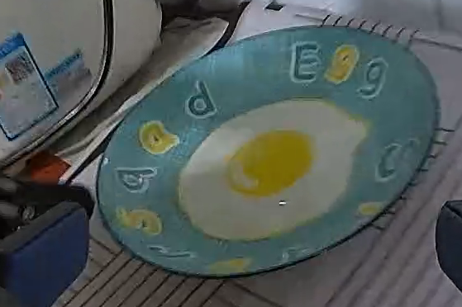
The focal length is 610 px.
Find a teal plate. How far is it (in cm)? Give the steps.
Location: (285, 139)
Opposite edges: (108, 226), (430, 76)
Size in pixels = √((430 - 108)² + (226 - 76)²) = 355 px
Physical size ≈ 19.4 cm
Depth = focal length × physical size / size in pixels = 610 × 19.4 / 355 = 33.3 cm
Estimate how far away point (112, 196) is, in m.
0.339
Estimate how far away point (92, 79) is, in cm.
44.6
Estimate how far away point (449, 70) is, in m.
0.376
